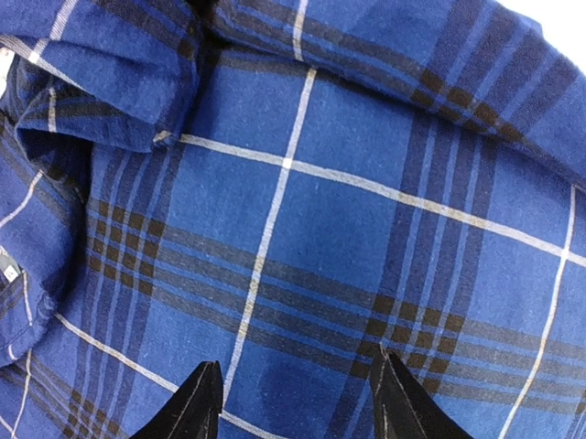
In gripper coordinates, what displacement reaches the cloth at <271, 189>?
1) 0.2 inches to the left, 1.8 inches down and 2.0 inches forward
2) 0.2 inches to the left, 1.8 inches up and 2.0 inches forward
2)
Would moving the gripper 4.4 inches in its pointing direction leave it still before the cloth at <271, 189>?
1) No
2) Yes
1)
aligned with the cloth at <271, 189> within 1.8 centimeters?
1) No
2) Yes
1)
